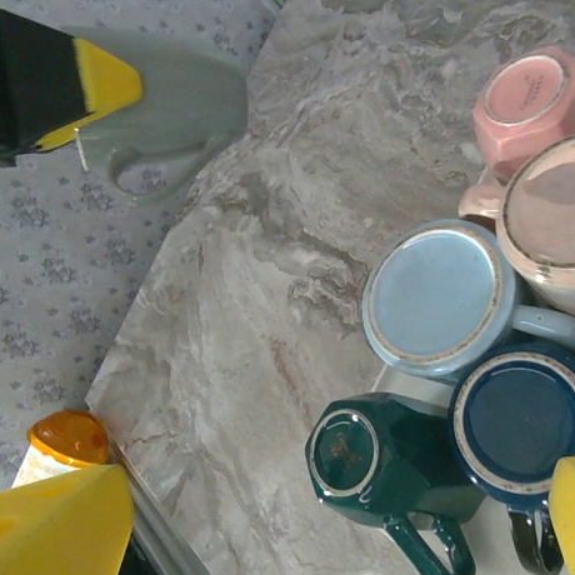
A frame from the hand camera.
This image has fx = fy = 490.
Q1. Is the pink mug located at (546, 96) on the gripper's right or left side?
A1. right

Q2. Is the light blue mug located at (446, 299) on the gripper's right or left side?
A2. right

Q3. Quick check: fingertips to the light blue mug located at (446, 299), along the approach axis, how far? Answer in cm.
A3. 20 cm

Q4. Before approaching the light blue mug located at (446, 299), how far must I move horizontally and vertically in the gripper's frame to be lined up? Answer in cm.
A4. 7 cm right, 5 cm down

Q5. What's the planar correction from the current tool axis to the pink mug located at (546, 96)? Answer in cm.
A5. 12 cm right, 6 cm up

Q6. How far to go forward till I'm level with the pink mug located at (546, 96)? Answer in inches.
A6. 9 in

